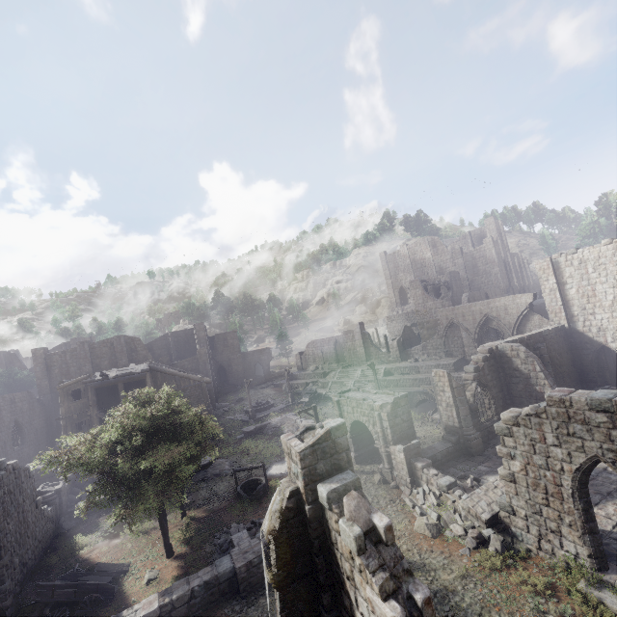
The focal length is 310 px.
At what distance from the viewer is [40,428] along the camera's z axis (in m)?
36.8

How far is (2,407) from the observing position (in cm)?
3195

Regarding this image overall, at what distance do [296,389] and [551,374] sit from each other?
32.7 meters

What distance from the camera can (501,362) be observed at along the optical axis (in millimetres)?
22516

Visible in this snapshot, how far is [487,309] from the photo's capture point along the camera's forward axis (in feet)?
108

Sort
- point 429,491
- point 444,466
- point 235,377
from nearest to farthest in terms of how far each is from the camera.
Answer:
point 429,491 → point 444,466 → point 235,377

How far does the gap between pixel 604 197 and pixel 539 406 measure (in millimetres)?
64443

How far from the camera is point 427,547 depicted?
1329cm

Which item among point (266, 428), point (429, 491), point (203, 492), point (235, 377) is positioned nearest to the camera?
point (429, 491)

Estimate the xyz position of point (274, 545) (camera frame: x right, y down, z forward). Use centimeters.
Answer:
(-72, 498, 649)

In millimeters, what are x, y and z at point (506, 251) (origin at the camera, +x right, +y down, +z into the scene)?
(36344, -10523, 56594)

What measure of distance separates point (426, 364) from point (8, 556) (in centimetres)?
3488

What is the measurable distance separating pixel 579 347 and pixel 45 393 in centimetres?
5815

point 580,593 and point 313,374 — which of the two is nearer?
point 580,593

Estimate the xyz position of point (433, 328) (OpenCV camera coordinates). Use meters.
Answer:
(19.65, 3.11, 48.56)

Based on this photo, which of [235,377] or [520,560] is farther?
[235,377]

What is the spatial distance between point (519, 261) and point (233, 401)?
201 ft

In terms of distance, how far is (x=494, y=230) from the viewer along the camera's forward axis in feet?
176

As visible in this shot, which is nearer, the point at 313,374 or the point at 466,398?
the point at 466,398

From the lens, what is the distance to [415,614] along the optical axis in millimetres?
4840

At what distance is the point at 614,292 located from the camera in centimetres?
2391

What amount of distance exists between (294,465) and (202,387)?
1133 inches

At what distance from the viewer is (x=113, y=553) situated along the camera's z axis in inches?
659
